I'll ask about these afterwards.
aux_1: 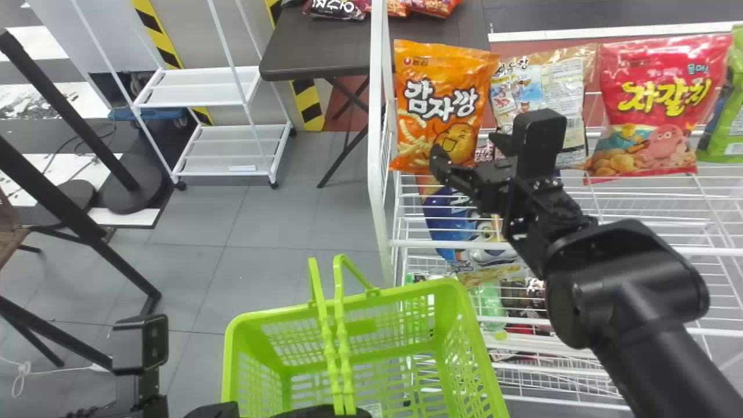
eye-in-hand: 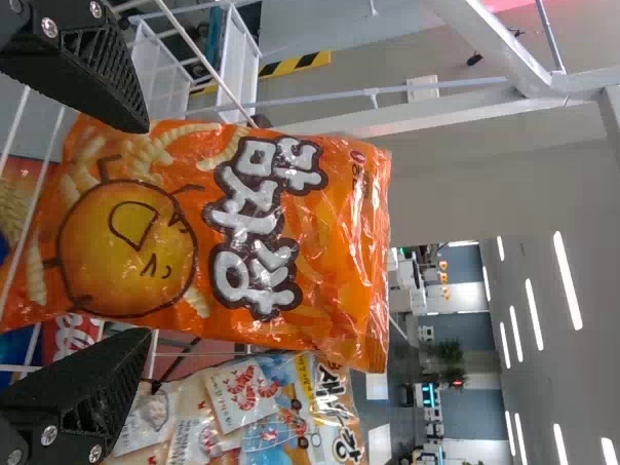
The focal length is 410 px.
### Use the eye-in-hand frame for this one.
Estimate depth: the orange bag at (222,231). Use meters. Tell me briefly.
The camera is 0.23 meters from the orange bag at (222,231).

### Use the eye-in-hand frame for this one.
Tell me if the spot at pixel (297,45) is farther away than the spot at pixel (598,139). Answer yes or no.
yes

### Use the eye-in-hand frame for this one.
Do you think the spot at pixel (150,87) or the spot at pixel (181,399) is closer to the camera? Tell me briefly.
That's the spot at pixel (181,399).

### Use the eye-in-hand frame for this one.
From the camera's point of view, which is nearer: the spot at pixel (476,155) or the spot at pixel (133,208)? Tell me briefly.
Closer: the spot at pixel (133,208)

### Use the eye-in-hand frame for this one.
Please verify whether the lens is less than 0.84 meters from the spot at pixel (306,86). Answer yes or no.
no

